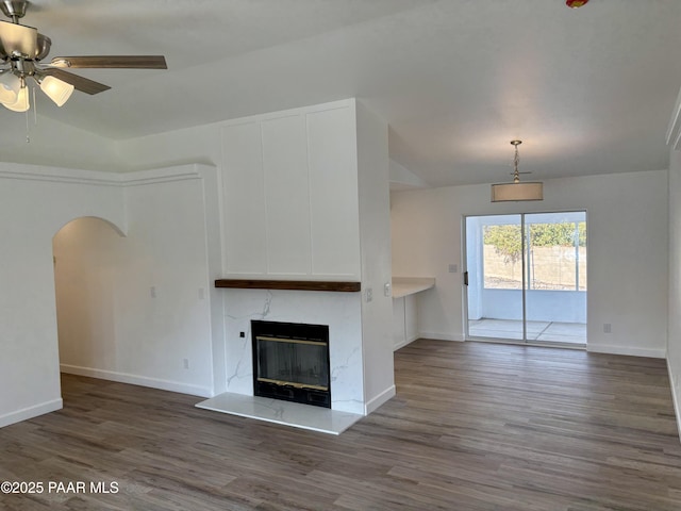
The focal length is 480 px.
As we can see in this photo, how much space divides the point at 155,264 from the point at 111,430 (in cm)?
183

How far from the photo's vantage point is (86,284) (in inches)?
233

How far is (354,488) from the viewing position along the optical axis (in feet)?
10.4

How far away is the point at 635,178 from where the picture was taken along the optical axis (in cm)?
623

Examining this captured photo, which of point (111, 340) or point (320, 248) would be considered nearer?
point (320, 248)

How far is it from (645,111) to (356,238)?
9.08 ft

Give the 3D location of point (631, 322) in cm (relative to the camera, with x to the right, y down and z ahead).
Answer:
(380, 87, 631)

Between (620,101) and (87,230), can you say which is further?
(87,230)

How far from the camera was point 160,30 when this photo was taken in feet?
10.9

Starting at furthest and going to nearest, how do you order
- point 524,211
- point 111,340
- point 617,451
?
1. point 524,211
2. point 111,340
3. point 617,451

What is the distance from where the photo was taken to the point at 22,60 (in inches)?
102

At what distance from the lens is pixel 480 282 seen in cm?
745

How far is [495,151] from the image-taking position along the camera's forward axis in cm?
561

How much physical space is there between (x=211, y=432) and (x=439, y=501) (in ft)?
6.88

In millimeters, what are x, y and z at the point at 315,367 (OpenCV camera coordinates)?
(-245, 1099, 4734)

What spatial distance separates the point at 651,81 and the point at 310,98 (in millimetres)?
2741

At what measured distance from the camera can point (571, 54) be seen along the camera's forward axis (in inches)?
133

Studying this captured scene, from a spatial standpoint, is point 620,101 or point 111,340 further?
point 111,340

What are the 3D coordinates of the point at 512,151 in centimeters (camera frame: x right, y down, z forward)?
(199, -120, 559)

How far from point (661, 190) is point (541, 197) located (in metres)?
1.99

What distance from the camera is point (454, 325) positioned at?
7496mm

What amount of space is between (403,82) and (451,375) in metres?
3.37

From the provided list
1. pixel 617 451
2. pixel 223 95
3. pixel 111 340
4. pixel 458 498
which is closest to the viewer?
pixel 458 498
